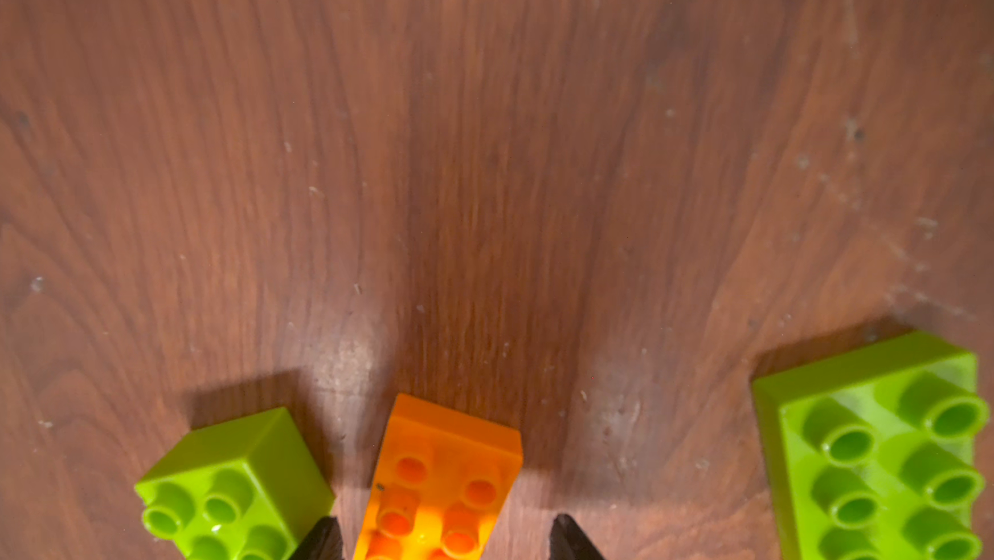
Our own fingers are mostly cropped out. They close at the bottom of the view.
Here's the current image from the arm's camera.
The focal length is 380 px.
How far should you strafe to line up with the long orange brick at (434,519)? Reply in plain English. 0.4 centimetres left or so.
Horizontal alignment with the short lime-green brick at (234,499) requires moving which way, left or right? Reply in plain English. Left, judging by the image.
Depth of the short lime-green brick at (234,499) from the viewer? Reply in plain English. I'd say 8.2 centimetres.
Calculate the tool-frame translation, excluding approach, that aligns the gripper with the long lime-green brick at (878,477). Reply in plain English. 8.7 centimetres right and 2.7 centimetres up should do it.
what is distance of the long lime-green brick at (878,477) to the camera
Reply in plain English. Somewhere near 7.8 centimetres.
